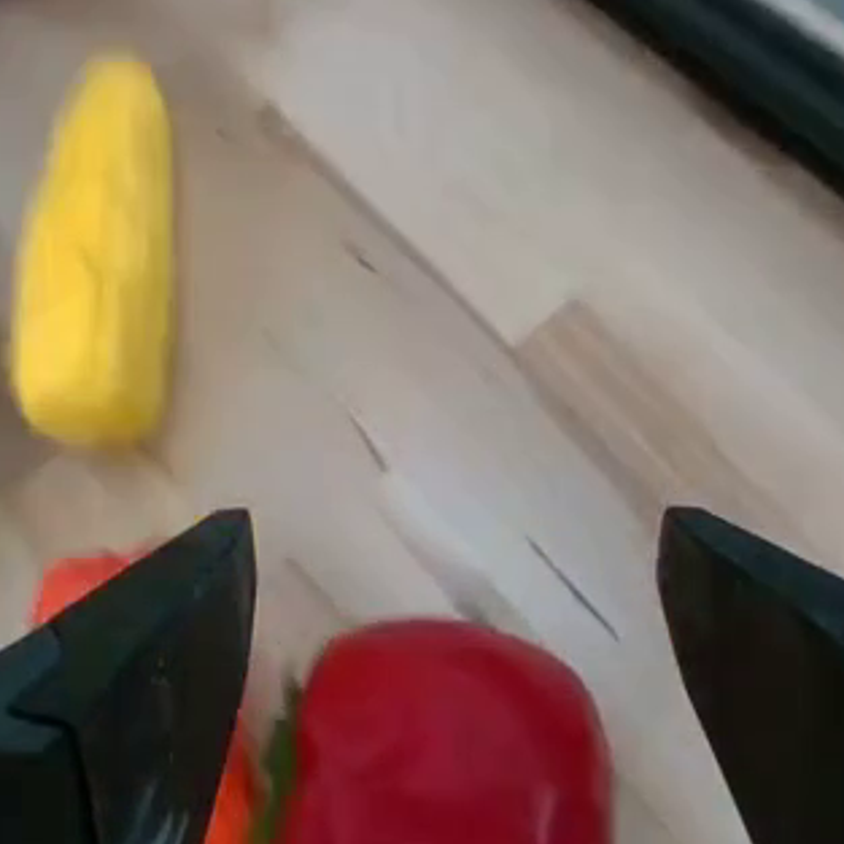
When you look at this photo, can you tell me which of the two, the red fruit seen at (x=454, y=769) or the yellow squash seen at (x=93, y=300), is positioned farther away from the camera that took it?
the yellow squash

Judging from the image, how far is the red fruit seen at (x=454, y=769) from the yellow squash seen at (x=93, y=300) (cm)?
approx. 13.6 cm

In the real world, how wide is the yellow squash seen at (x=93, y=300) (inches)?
approx. 1.5 in

